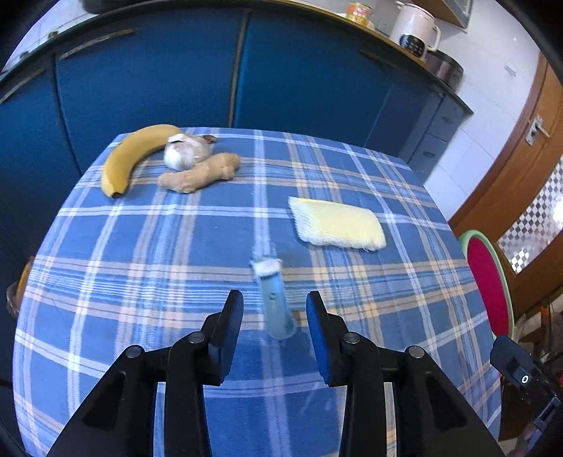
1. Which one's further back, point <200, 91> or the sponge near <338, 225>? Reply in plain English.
Seen from the camera, of point <200, 91> and the sponge near <338, 225> the further one is point <200, 91>.
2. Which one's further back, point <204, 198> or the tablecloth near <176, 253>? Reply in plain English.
Seen from the camera, of point <204, 198> and the tablecloth near <176, 253> the further one is point <204, 198>.
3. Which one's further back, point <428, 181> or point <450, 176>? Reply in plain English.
Seen from the camera, of point <428, 181> and point <450, 176> the further one is point <428, 181>.
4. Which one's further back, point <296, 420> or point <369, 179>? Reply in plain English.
Seen from the camera, of point <296, 420> and point <369, 179> the further one is point <369, 179>.
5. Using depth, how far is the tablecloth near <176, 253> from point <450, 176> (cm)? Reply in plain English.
The segment joining the tablecloth near <176, 253> and point <450, 176> has a length of 144.5 centimetres.
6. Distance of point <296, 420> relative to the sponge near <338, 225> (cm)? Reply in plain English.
The actual distance between the sponge near <338, 225> and point <296, 420> is close to 16.2 centimetres.
